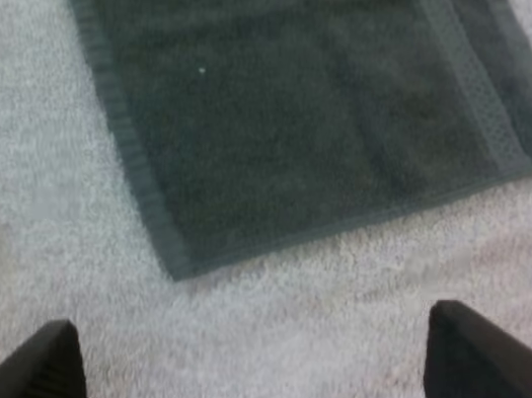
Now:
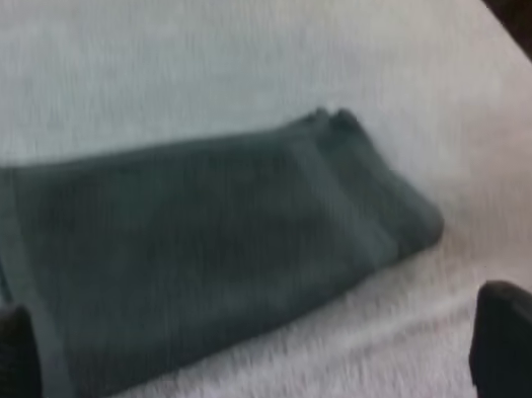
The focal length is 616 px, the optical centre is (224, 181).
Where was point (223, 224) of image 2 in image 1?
[301, 5]
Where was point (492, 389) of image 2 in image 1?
on the gripper
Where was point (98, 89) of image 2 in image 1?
out of view
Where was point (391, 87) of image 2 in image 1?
out of view
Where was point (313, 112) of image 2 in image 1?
out of view
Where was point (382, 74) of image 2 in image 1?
out of view
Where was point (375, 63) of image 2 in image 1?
out of view
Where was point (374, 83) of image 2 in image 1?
out of view
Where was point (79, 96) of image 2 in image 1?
out of view
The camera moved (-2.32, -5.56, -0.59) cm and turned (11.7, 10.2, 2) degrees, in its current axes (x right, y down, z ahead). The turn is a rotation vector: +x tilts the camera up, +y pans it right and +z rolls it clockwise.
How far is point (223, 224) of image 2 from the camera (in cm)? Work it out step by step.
Same point in image 1: (301, 5)
Lens distortion: small
With the camera's turn undone = (301, 5) rotated by (-11.7, -10.2, -2) degrees = (186, 136)
Disparity in y = 136 − 224 = -88 px
Pixels from centre = 136 − 181 = -45 px
Depth = (focal length × move down − pixels from centre × move ahead) / disparity = (616 × (-5.56) − (-45) × (-0.59)) / (-88) = (-3424.96 − 26.55) / (-88) = -3451.51 / (-88) = 39.2 cm
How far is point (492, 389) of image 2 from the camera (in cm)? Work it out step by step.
Same point in image 1: it moves with the camera, so can't triangulate
Depth by eye ≈ 8.8 cm
